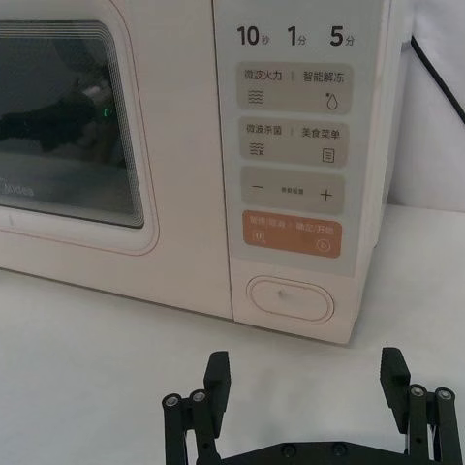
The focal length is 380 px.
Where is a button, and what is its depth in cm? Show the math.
Location: (293, 299)
Edges: (247, 290), (333, 307)
Apparent span = √((333 - 247)² + (307 - 290)²) = 88 px
True span ≈ 5.6 cm
Depth = focal length × true span / apparent span = 380 × 5.6 / 88 = 24.2 cm
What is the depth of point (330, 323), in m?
0.24
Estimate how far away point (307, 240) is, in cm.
21.8
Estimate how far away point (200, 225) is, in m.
0.24
